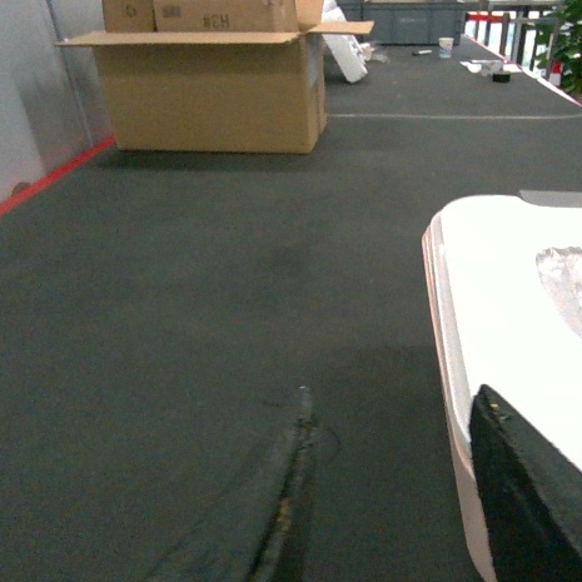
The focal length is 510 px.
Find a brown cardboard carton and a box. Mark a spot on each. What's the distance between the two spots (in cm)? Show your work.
Brown cardboard carton: pixel (128, 5), depth: about 105.7 cm
Box: pixel (233, 11), depth: about 102.1 cm
Gap across the image: about 23.3 cm
Depth gap = 105.7 - 102.1 = 3.6 cm
Distance = sqrt(gap across the image^2 + depth gap^2) = sqrt(23.3^2 + 3.6^2) = 23.6 cm
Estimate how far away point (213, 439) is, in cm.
44.8
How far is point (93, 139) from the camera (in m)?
1.223
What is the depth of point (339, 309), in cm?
62.0
